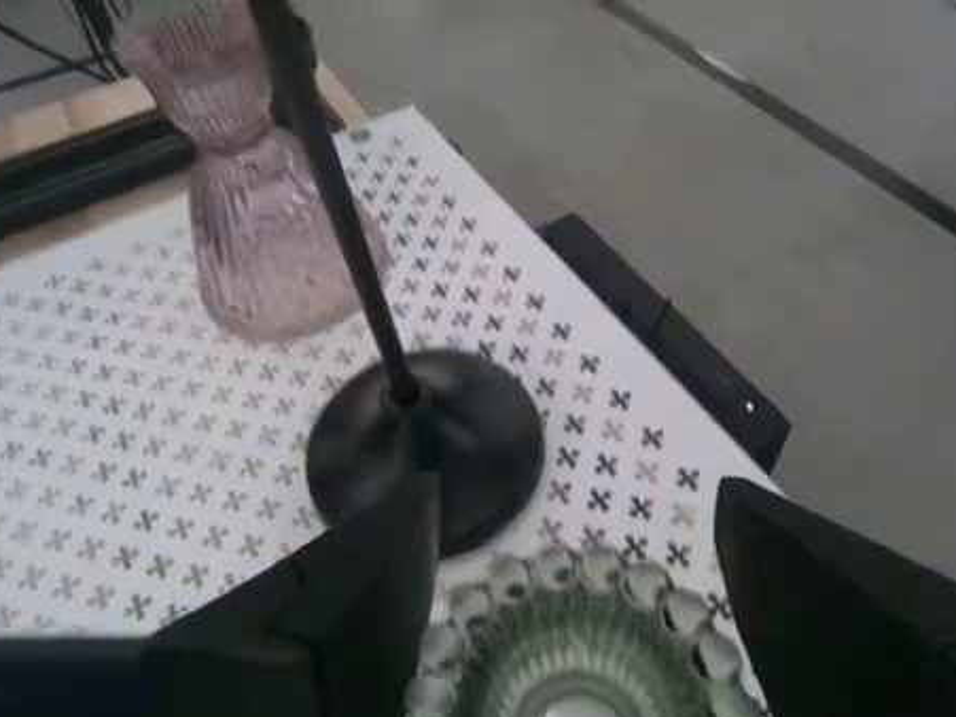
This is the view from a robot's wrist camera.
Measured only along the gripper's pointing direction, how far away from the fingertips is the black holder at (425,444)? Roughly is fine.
Approximately 3 in
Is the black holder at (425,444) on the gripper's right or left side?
Left
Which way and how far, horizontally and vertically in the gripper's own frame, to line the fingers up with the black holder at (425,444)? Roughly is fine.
Left 1 in and down 1 in
